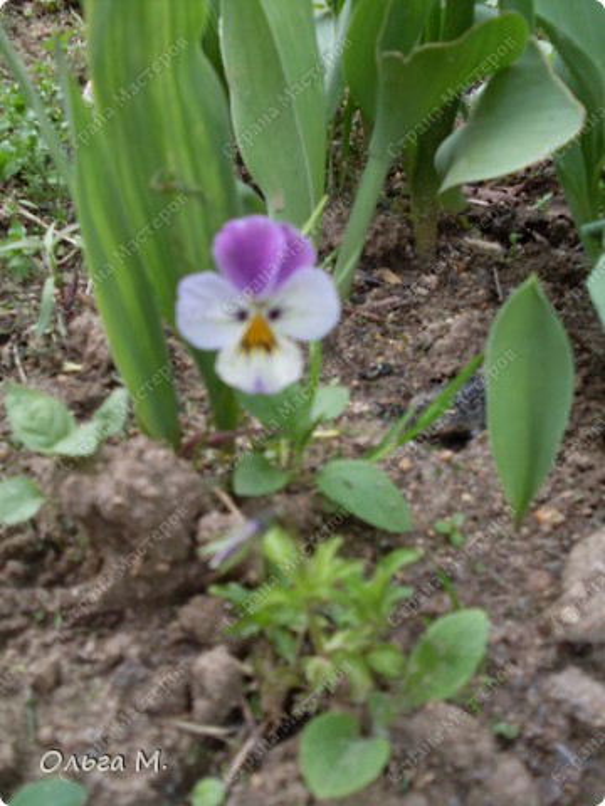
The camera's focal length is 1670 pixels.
What's the as-the-crow-flies distance from the white petal at pixel <261, 368> to the stone in soil at pixel <135, 526>? Use meters.
0.062 m
What's the as-the-crow-flies distance from the purple petal at pixel <261, 254> to the broad green leaf at pixel <121, 279>? Use meters.
0.058 m
What's the as-the-crow-flies distance from the green leaf at pixel <528, 392> to the pansy flower at pixel <257, 304>? Use meters.
0.084 m
